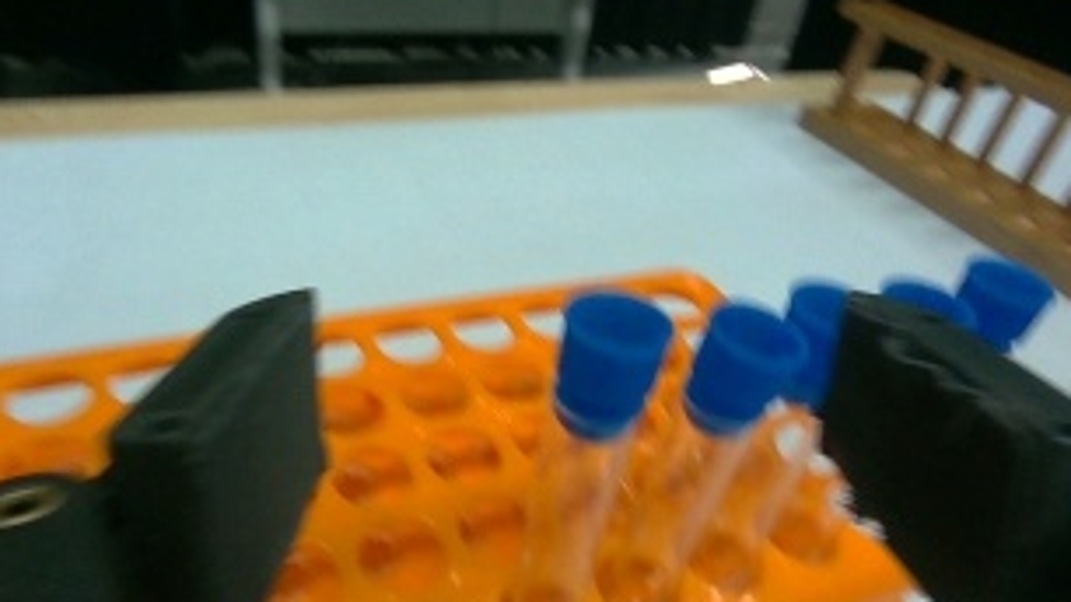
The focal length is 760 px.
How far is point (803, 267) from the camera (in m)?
0.38
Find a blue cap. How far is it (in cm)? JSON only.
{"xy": [754, 351], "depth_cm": 10.1}
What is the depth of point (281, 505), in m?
0.08
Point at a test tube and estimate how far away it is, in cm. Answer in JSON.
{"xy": [624, 316], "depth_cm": 11.4}
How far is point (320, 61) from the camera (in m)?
2.15
